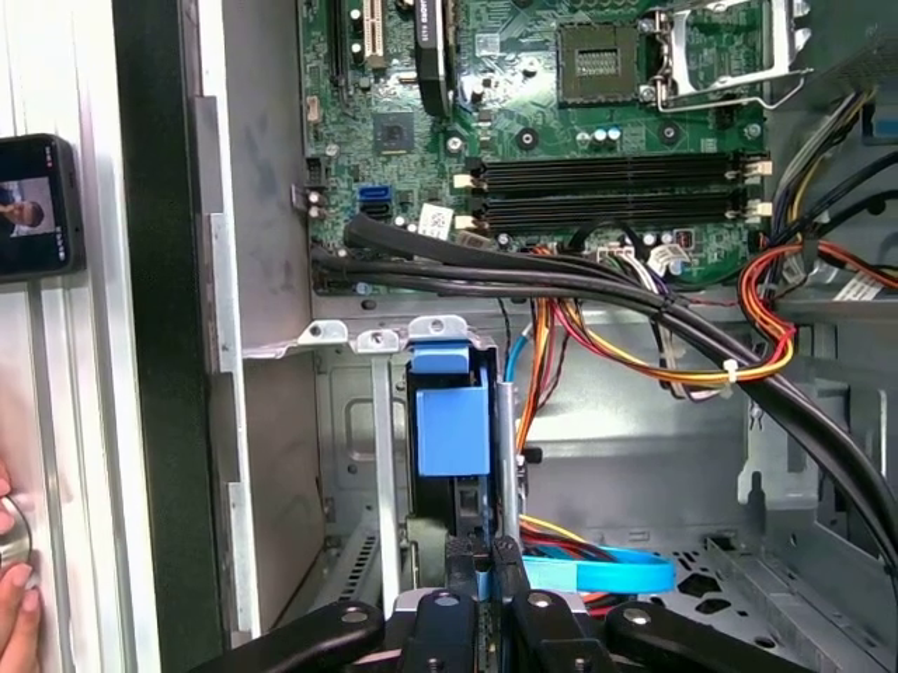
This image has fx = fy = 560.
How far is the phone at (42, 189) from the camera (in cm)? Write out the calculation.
Real span ≈ 8.0 cm
Edges: (42, 135), (42, 276)
Apparent span = 276 − 135 = 141 px
Depth = focal length × real span / apparent span = 560 × 8.0 / 141 = 31.8 cm
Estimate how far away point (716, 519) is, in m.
0.322
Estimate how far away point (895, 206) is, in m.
0.302
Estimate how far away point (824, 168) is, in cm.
29.2
